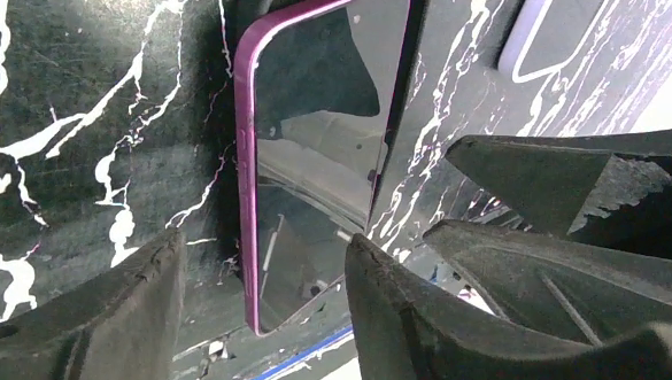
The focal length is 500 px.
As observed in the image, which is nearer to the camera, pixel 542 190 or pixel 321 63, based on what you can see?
pixel 321 63

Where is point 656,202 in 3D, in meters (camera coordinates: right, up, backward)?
(0.116, -0.004, -0.197)

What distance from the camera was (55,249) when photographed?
0.14m

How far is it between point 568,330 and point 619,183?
0.06 meters

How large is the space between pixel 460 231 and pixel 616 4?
0.27 m

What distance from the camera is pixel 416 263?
39.8 cm

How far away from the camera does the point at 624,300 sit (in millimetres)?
160

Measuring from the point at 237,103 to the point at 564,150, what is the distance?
0.13 metres

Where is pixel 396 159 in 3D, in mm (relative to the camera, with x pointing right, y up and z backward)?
(31, 16, -263)

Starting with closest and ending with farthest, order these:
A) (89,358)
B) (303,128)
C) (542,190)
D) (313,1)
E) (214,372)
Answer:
1. (89,358)
2. (313,1)
3. (303,128)
4. (542,190)
5. (214,372)

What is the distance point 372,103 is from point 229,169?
58 millimetres

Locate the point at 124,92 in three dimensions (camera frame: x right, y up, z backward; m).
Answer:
(-0.057, 0.026, -0.127)

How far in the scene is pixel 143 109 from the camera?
13.5 centimetres

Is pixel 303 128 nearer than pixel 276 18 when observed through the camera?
No

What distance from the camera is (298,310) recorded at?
0.781ft

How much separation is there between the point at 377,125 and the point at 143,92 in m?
0.10

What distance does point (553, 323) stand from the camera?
7.12 inches

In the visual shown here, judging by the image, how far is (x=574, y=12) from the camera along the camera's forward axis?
28.0 centimetres

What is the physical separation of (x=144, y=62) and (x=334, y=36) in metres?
0.06

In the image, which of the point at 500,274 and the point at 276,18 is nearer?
the point at 276,18

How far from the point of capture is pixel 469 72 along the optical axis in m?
0.26

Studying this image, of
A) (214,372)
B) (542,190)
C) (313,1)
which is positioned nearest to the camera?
(313,1)

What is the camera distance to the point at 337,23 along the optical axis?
0.14 meters
